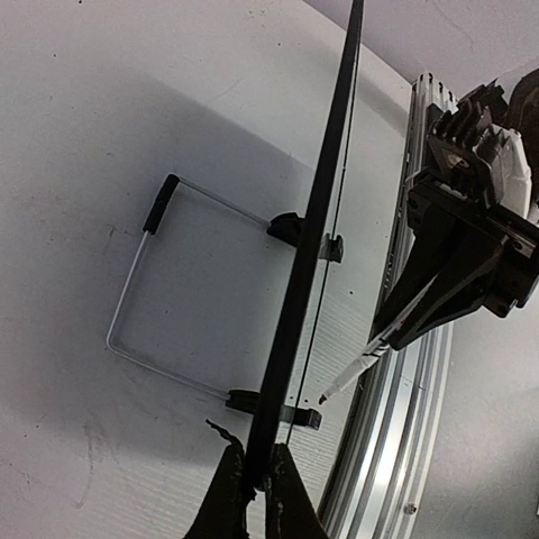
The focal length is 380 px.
To grab the marker seen at [359, 365], do I steer left or right? Reply in plain English.
Right.
